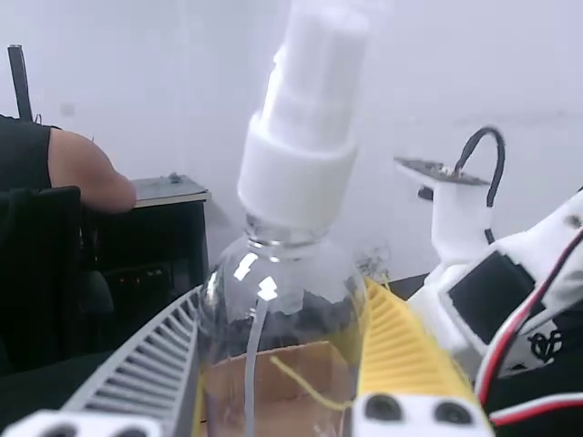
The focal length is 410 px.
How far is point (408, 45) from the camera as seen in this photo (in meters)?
0.942

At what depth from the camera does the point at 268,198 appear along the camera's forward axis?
0.090 m

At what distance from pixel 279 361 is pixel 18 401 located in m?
0.400

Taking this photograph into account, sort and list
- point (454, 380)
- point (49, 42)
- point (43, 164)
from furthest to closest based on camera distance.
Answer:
point (49, 42)
point (43, 164)
point (454, 380)

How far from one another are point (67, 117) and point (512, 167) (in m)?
1.691

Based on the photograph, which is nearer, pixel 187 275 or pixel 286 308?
pixel 286 308

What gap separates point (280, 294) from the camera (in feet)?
0.313

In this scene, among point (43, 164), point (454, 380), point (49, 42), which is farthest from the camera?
point (49, 42)

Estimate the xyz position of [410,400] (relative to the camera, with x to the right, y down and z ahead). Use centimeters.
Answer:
(2.3, 3.4, 7.5)

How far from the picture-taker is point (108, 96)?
5.828ft

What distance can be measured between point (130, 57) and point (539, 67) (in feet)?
5.121

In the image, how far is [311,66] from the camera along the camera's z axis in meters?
0.079

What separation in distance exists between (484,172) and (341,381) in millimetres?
798

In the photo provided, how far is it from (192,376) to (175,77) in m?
1.868

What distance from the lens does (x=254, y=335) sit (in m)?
0.094

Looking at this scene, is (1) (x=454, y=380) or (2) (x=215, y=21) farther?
(2) (x=215, y=21)

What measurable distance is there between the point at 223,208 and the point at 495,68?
1.320 meters

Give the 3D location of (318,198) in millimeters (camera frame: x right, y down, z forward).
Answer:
(8, -3, 89)

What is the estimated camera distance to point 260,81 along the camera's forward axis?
1.666 metres

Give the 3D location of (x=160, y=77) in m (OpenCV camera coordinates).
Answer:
(-0.520, -0.585, 1.796)

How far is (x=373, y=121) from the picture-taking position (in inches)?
42.76

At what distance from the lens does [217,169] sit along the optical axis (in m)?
1.855

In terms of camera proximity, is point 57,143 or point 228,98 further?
point 228,98
